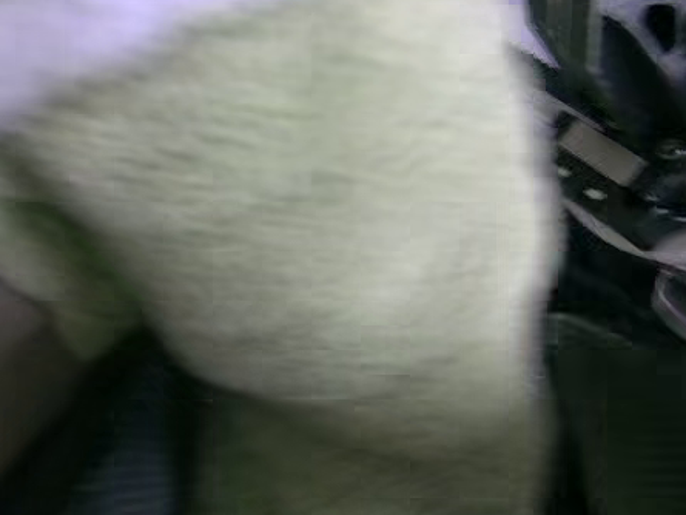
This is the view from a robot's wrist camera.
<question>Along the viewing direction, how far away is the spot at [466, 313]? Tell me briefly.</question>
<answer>About 0.073 meters.</answer>
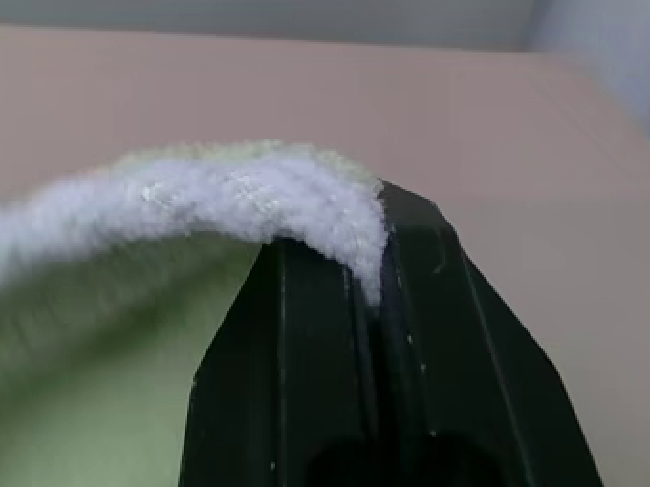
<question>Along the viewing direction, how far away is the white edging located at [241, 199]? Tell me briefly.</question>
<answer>About 0.081 meters.</answer>
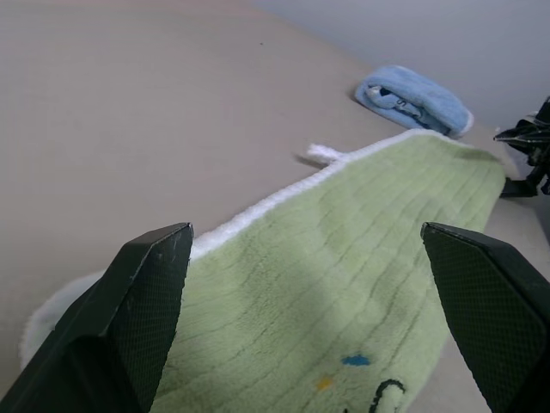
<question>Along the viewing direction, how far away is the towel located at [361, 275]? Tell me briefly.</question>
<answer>About 0.192 meters.</answer>
